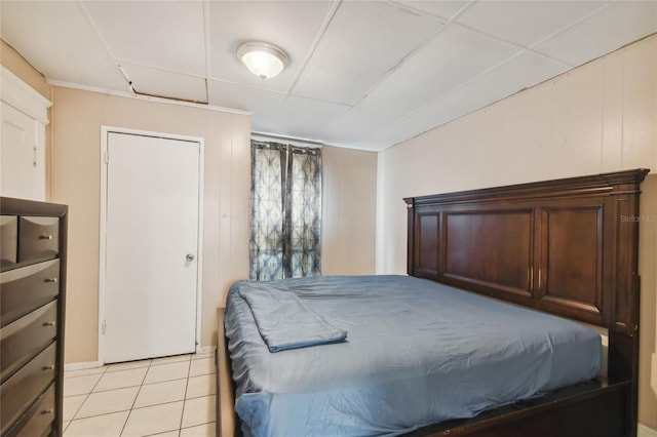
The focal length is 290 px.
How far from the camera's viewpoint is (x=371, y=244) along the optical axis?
14.1ft

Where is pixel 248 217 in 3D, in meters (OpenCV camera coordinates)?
(-0.85, -0.01, 3.06)

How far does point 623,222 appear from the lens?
5.41ft

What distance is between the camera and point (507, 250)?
2324mm

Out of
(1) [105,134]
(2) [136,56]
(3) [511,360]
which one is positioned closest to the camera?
(3) [511,360]

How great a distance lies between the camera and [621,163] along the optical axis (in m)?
1.75

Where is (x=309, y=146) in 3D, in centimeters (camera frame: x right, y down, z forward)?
(-26, -99, 389)

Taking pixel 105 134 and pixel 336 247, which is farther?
pixel 336 247

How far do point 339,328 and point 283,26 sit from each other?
68.7 inches

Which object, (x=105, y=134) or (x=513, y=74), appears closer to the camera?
(x=513, y=74)

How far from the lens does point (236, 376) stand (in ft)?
4.17

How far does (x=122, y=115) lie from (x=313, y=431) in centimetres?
295

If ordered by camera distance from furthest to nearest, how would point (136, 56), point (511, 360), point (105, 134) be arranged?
1. point (105, 134)
2. point (136, 56)
3. point (511, 360)

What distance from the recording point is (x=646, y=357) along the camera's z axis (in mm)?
1627

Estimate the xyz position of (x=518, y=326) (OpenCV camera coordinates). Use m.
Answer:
(1.08, 0.61, 1.62)

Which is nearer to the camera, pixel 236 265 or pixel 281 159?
pixel 236 265

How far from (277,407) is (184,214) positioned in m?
2.28

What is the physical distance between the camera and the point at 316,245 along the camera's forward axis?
3.87 meters

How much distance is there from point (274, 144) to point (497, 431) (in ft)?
11.1

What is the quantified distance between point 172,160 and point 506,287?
3.17 metres

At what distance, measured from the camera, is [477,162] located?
2707mm

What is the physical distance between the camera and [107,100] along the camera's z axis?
2561 mm

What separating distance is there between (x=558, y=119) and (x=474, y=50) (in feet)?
2.76
